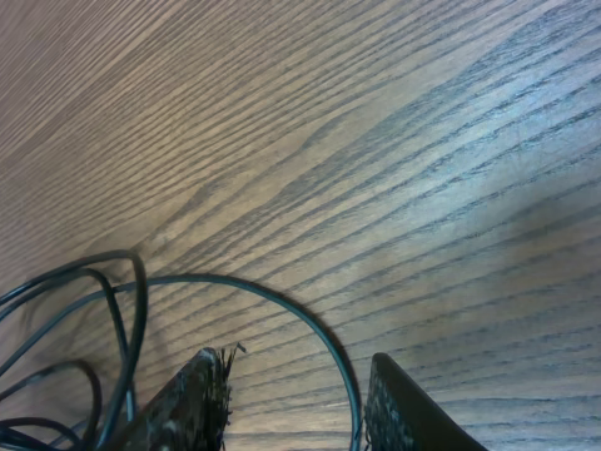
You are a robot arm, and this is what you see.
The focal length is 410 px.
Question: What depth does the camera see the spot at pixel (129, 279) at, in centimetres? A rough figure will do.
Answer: 24 cm

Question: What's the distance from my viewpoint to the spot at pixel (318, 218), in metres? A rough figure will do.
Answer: 0.18 m

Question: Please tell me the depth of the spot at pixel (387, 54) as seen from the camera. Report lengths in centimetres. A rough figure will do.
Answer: 16 cm

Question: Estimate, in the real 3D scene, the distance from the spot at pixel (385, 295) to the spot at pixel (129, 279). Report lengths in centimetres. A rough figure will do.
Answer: 16 cm

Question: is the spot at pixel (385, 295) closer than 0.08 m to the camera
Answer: nope

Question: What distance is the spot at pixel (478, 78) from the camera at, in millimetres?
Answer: 146 mm

